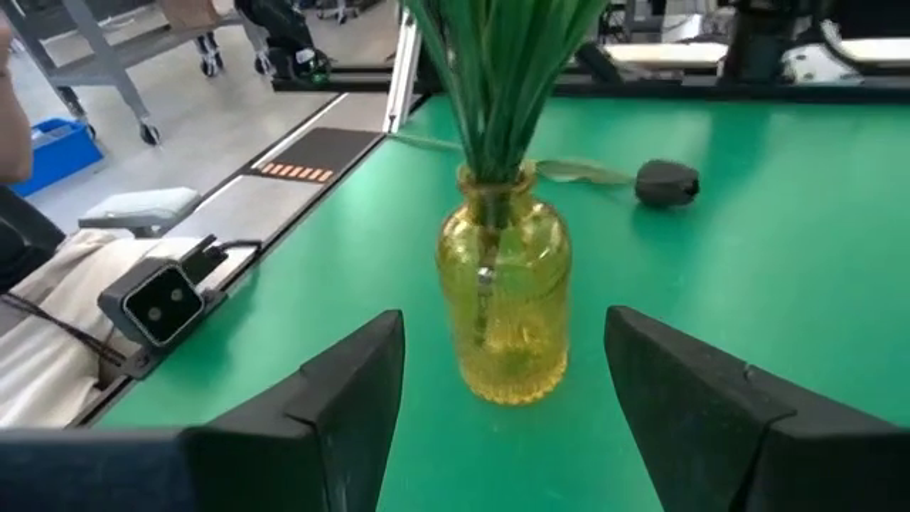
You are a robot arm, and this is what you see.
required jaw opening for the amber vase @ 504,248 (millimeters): 55
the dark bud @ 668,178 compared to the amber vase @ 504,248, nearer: amber vase
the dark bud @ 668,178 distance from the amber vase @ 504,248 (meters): 0.218
